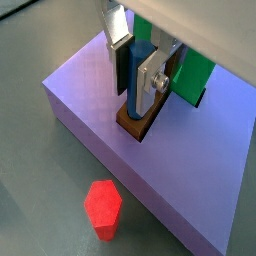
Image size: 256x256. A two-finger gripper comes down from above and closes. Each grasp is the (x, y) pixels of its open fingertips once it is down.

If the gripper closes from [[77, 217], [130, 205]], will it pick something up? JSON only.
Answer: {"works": true}

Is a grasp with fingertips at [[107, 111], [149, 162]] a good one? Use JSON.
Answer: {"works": false, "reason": "misses"}

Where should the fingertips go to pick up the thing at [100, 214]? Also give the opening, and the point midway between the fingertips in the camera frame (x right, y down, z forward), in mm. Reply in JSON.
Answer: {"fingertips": [[75, 225], [132, 206]], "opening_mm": 44, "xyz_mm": [-15, 50, 117]}

